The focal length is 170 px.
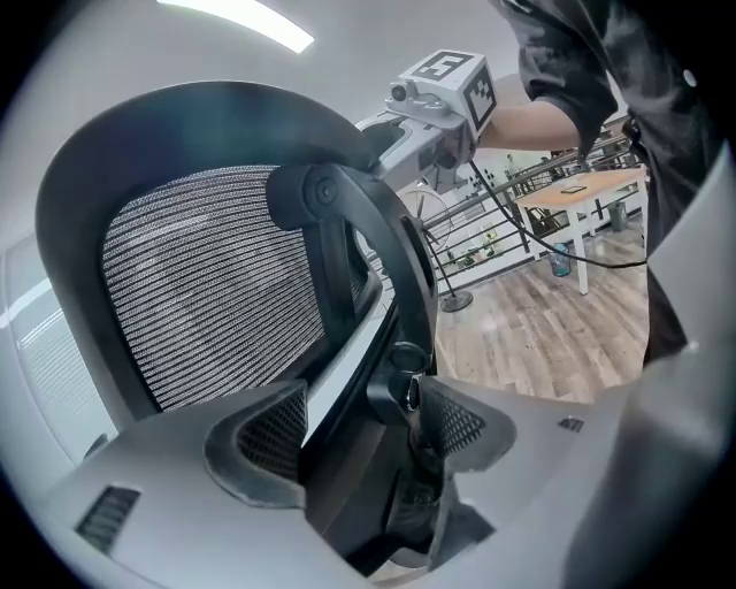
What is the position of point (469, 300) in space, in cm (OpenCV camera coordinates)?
(103.9, 7.2, 165.0)

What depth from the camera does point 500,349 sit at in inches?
38.47

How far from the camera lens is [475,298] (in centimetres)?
165.8

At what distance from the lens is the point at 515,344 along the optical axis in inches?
36.37

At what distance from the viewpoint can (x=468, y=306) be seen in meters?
1.61

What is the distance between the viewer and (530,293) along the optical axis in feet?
3.88

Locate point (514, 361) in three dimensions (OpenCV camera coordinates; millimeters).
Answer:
(884, 415, 833)

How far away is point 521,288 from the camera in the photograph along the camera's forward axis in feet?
4.34

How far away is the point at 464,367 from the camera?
1.05m

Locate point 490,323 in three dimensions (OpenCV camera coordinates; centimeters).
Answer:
(98.4, 24.4, 123.3)

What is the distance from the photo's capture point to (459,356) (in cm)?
116.1

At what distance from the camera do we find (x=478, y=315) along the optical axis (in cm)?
140.2
